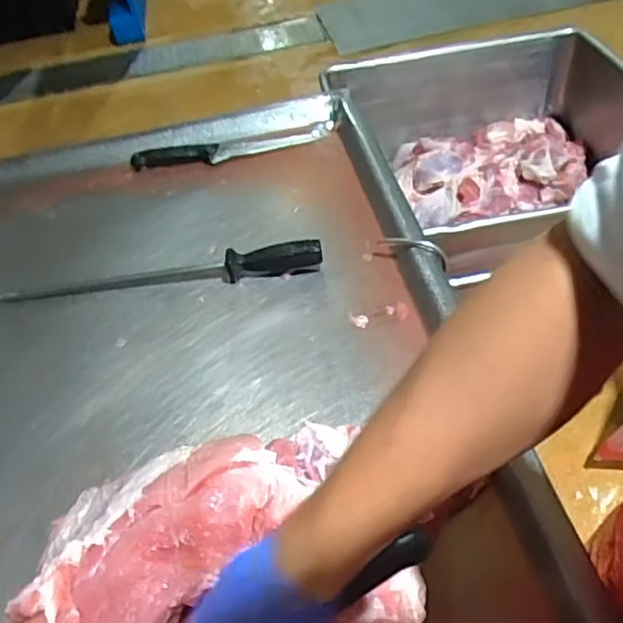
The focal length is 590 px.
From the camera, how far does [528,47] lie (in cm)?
139.3

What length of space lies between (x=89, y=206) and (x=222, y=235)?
222 millimetres

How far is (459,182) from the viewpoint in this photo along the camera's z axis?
139.8 cm

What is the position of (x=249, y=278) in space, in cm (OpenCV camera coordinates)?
(-7.7, -4.1, 74.2)

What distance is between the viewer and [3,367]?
70.2 centimetres

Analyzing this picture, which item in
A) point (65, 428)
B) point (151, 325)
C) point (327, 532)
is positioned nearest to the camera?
point (327, 532)

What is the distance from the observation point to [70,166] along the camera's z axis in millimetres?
939

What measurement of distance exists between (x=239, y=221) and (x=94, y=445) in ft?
1.195

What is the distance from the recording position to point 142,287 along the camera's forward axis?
74.3 centimetres

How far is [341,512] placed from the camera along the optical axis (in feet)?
0.986

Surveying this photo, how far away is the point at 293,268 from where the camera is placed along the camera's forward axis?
2.408ft

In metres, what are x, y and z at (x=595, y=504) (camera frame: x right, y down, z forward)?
(0.648, 0.440, 1.340)

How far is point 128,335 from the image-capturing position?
0.703 meters

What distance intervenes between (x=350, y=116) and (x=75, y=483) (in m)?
0.667

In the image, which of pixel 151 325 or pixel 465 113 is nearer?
pixel 151 325

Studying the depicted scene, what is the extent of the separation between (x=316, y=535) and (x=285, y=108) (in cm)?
80.4

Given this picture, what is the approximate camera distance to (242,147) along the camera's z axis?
37.39 inches

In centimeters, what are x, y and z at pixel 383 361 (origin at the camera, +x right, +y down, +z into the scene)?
(7.9, 5.5, 65.0)

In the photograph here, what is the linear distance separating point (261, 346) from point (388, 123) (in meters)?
0.989

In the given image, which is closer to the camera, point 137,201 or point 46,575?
point 46,575

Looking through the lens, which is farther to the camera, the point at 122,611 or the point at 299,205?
the point at 299,205

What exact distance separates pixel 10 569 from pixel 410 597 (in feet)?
1.169

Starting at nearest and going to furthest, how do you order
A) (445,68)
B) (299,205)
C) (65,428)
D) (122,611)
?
1. (122,611)
2. (65,428)
3. (299,205)
4. (445,68)
